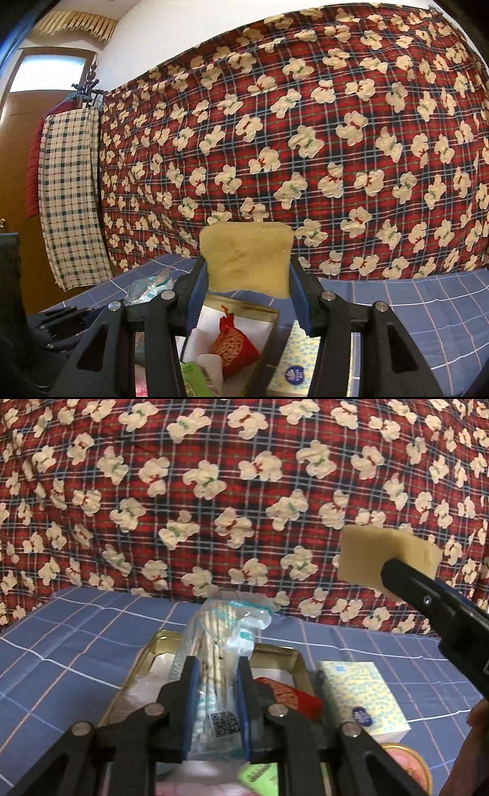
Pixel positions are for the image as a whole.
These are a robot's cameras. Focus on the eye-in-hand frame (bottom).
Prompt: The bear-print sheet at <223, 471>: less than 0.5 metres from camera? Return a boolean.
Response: True

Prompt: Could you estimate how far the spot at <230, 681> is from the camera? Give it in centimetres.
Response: 10.9 centimetres

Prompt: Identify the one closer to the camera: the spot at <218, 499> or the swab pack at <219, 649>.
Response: The swab pack at <219, 649>

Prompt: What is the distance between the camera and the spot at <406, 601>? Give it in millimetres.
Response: 110 millimetres

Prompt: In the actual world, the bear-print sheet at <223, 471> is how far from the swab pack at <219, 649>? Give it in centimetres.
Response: 35.9 centimetres

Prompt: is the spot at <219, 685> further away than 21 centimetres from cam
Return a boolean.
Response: False

